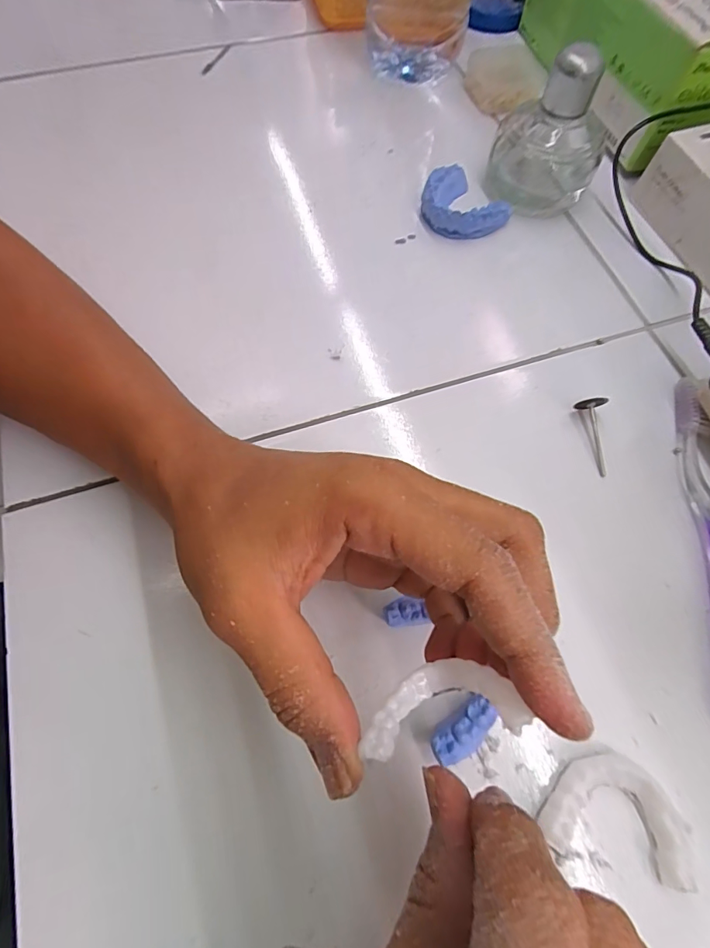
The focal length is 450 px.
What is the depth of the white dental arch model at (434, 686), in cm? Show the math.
Edge pixels: (358, 749), (533, 714)
Real span: about 5.7 cm
Span in pixels = sqrt((533 - 358)^2 + (749 - 714)^2) = 178 px
Depth = focal length * real span / span in pixels = 450 * 5.7 / 178 = 14.4 cm
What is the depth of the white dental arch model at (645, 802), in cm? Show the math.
Edge pixels: (536, 814), (693, 859)
Real span: about 6.8 cm
Span in pixels = sqrt((693 - 536)^2 + (859 - 814)^2) = 163 px
Depth = focal length * real span / span in pixels = 450 * 6.8 / 163 = 18.8 cm
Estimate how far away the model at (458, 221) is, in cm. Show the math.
Edge pixels: (428, 175), (497, 231)
Real span: about 6.4 cm
Span in pixels = sqrt((497 - 428)^2 + (231 - 175)^2) = 89 px
Depth = focal length * real span / span in pixels = 450 * 6.4 / 89 = 32.4 cm
